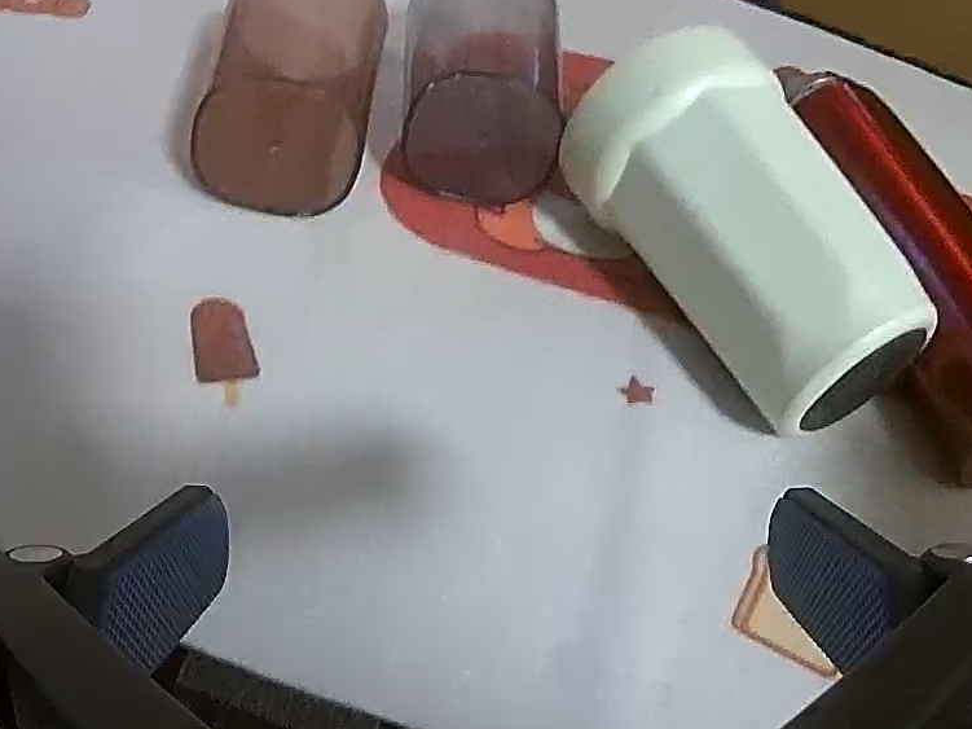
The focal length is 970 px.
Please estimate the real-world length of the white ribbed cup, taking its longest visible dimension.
152 millimetres
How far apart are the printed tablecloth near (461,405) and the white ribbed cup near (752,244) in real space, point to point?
108 millimetres
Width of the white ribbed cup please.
75 millimetres
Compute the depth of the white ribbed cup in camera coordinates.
308 millimetres
